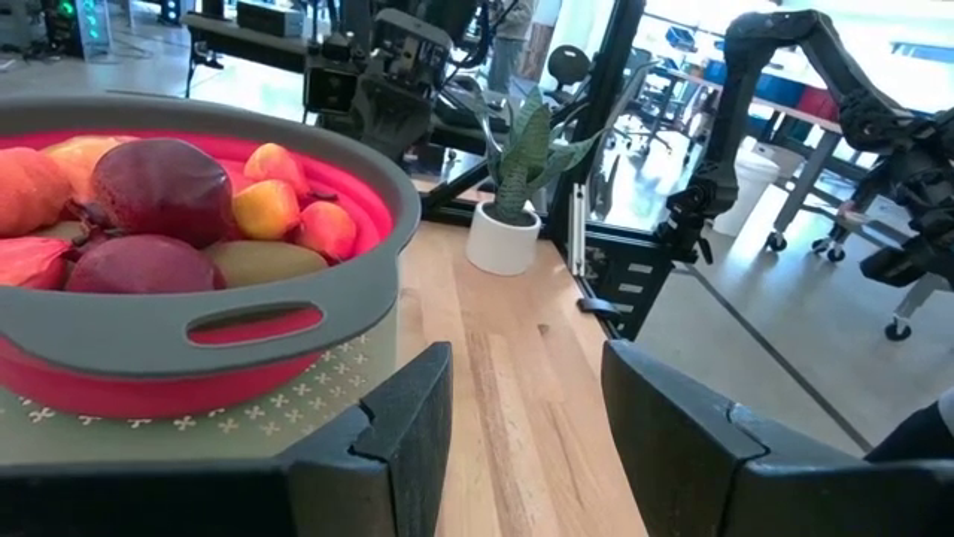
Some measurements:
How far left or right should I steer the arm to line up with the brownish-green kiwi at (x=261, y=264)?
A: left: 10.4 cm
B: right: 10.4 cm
A
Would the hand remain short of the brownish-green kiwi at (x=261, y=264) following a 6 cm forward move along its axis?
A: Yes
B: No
A
